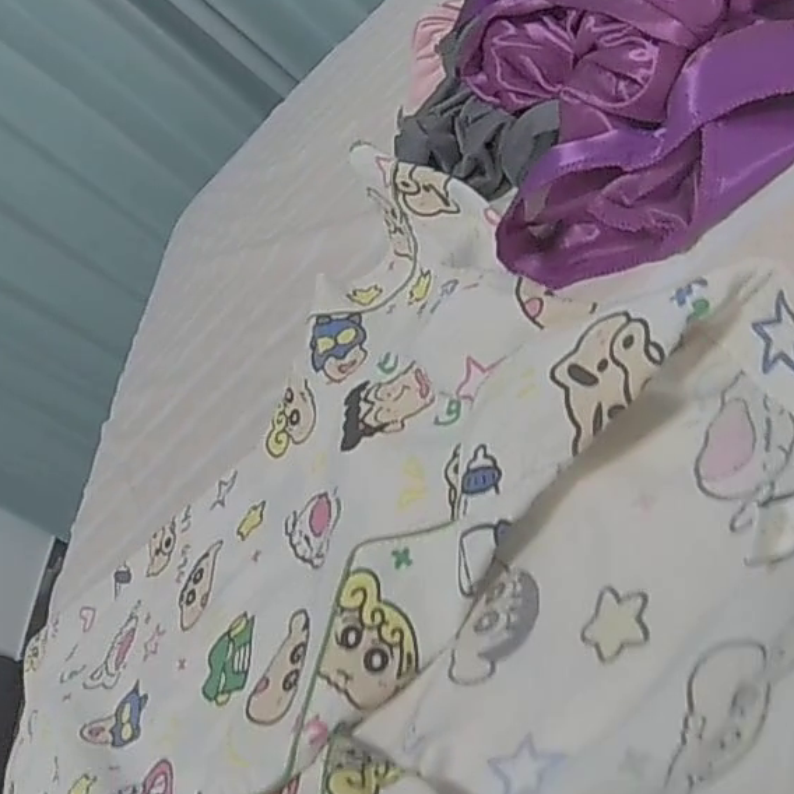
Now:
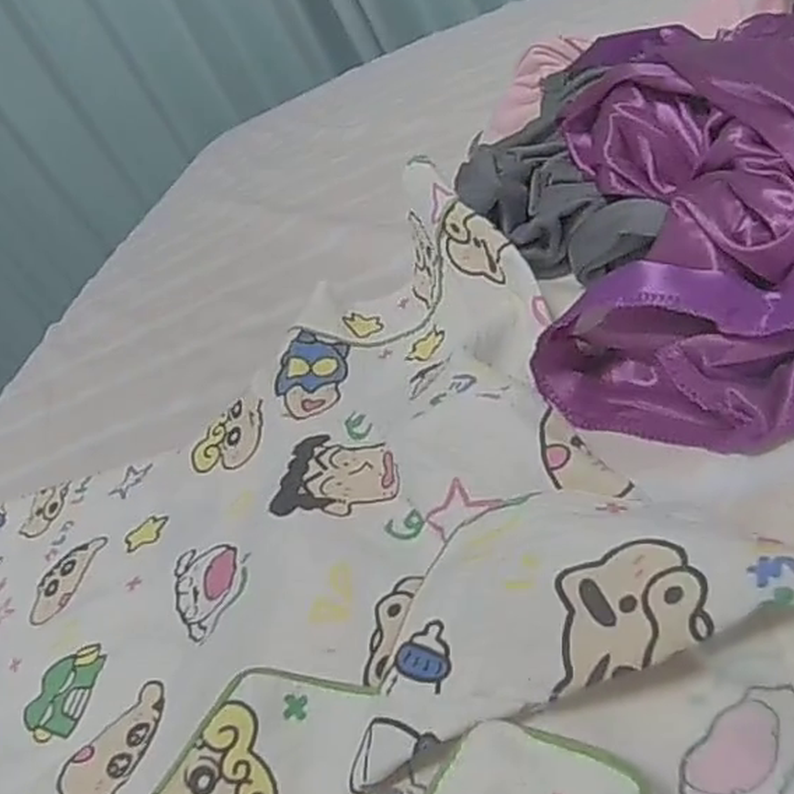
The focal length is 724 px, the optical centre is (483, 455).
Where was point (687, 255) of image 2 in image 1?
[586, 128]
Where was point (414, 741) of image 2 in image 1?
[493, 532]
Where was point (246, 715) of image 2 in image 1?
[367, 576]
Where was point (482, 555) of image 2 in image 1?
[498, 389]
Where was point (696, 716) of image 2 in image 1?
[693, 434]
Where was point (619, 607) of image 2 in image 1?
[598, 369]
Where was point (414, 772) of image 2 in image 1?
[505, 562]
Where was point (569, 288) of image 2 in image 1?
[511, 195]
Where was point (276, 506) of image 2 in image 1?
[345, 445]
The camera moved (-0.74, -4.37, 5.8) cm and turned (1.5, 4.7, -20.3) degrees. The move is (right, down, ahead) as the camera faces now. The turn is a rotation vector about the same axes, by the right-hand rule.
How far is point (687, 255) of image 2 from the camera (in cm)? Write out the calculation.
Match in image 1: (586, 128)
Lens distortion: too large to triangulate
Estimated depth ≈ 25.2 cm
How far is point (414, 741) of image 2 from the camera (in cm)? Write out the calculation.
Match in image 1: (493, 532)
Lens distortion: too large to triangulate
Estimated depth ≈ 17.3 cm
